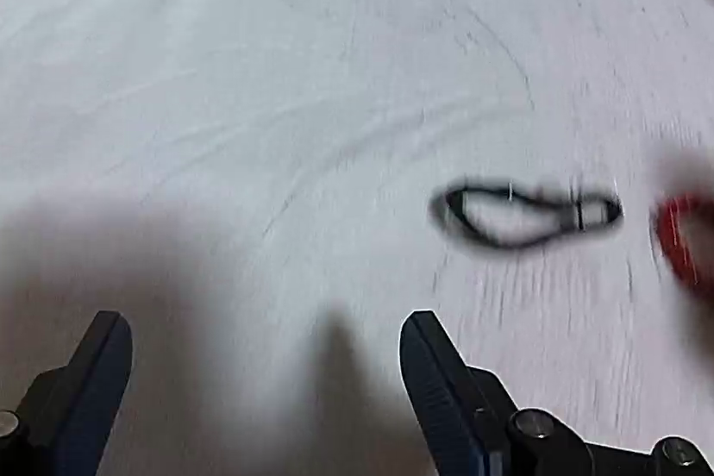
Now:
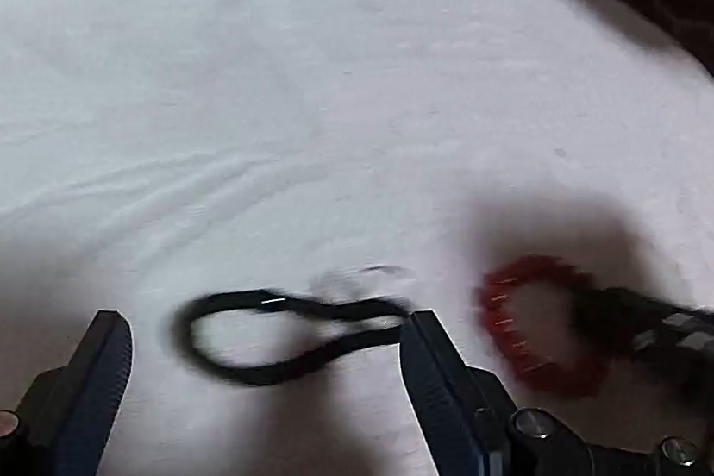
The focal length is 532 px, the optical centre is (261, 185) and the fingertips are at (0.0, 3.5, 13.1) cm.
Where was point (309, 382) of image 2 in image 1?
[538, 257]
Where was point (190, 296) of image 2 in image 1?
[447, 181]
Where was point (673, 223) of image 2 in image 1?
out of view
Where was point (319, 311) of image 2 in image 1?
[543, 206]
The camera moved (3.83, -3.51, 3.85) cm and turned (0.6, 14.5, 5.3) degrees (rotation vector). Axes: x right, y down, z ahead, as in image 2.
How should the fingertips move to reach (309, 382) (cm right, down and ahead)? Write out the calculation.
In image 1: (538, 257)
Lens distortion: large, but it has little effect on this depth
With the camera's turn undone = (538, 257) rotated by (-0.6, -14.5, -5.3) degrees = (389, 238)
Shift in y = 238 − 382 = -144 px
Pixels from centre = 238 − 185 = 53 px
Depth = (focal length × move down − pixels from centre × move ahead) ÷ shift = (532 × (-3.51) − 53 × 3.85) ÷ (-144) = (-1867.32 − 204.05) ÷ (-144) = -2071.37 ÷ (-144) = 14.4 cm
Right of the camera ≈ 1.3 cm
Down from the camera ≈ 5.6 cm
From the fingertips = (right, down, depth) − fingertips = (1.3, 5.6, 14.4) − (0.0, 3.5, 13.1) = (1.3, 2.1, 1.3) cm
Between the fingers? no
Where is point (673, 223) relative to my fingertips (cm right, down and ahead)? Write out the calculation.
In image 1: out of view, so can't triangulate
Depth ≈ 20.4 cm
Right of the camera ≈ 20.4 cm
Down from the camera ≈ 1.9 cm
From the fingertips = (right, down, depth) − fingertips = (20.4, 1.9, 20.4) − (0.0, 3.5, 13.1) = (20.4, -1.6, 7.3) cm
Between the fingers? no
